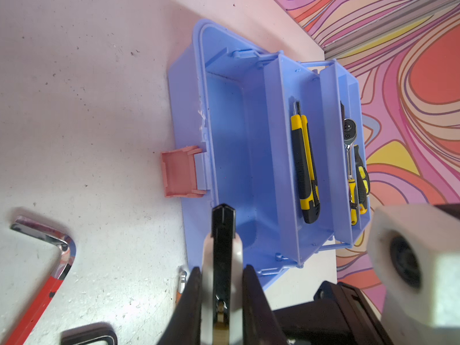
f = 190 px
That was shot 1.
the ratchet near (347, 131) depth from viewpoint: 29.2 cm
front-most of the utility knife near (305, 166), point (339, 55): the utility knife near (305, 166)
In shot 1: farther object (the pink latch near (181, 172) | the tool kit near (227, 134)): the tool kit
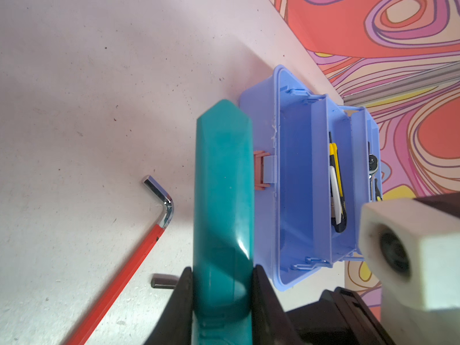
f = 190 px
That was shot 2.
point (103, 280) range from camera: 16.7 cm
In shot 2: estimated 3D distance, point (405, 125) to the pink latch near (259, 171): 63.4 cm
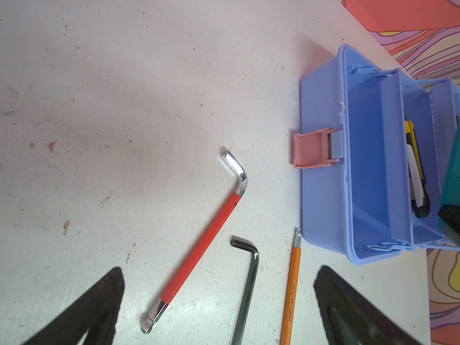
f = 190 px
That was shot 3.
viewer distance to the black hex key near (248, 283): 23.9 cm
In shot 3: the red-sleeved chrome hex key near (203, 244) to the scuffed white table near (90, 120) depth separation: 4.0 cm
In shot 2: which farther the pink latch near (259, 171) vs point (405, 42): point (405, 42)
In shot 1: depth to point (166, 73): 22.7 cm
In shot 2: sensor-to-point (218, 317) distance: 7.7 cm
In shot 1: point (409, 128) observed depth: 51.6 cm
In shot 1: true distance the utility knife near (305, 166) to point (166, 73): 21.3 cm
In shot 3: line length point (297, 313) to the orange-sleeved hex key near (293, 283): 4.8 cm
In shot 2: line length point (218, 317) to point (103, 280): 14.6 cm
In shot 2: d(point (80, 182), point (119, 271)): 8.5 cm
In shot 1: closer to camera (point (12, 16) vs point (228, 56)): point (12, 16)
